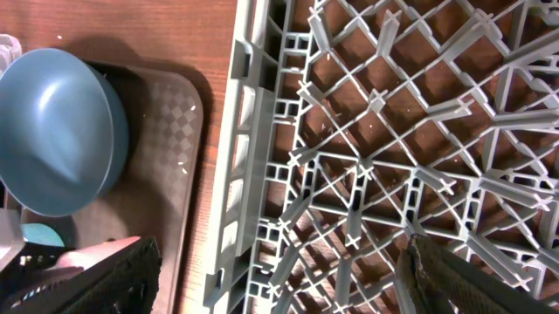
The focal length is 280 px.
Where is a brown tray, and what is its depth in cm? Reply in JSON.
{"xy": [142, 209], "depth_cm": 36.5}
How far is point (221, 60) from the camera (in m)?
0.326
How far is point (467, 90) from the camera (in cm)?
24.6
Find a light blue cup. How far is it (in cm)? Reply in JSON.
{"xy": [63, 118], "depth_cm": 38.7}
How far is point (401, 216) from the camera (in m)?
0.267
